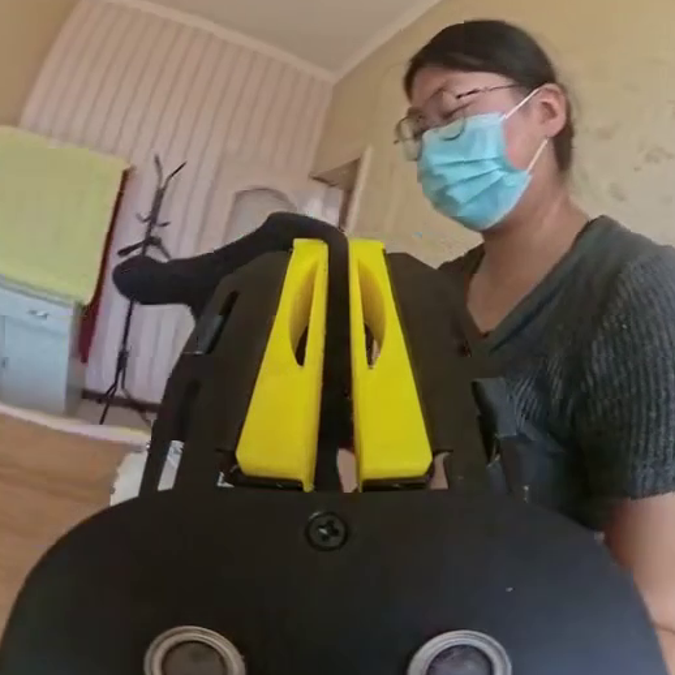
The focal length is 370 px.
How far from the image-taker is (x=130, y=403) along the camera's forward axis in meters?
2.435

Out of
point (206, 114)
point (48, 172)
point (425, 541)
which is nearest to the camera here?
point (425, 541)

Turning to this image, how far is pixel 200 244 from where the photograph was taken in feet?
7.911

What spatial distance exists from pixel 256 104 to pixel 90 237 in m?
1.555

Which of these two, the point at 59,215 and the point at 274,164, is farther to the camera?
the point at 274,164

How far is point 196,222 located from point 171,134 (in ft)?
2.167

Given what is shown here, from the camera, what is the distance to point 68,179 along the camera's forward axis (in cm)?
168.3

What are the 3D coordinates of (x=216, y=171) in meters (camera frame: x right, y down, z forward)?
(-0.876, -1.143, 2.344)

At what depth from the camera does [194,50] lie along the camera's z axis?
2.051m

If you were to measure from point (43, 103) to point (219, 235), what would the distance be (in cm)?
163.0

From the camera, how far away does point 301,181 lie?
8.559ft

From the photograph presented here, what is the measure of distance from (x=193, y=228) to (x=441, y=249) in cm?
171.8

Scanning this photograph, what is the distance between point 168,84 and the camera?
2047 mm

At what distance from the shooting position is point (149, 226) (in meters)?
2.183

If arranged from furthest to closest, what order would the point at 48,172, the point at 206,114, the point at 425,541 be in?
the point at 206,114 > the point at 48,172 > the point at 425,541

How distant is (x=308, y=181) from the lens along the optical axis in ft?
8.619

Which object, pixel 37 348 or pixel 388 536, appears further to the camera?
pixel 37 348

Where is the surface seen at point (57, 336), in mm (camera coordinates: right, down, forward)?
(-1587, 87, 1775)

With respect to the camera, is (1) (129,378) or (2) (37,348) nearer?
(2) (37,348)

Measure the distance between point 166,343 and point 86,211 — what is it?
3.460ft

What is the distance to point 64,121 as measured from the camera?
1.802 m

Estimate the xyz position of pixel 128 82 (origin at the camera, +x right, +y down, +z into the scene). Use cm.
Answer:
(-153.4, -170.1, 192.2)

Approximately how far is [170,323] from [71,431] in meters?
1.500
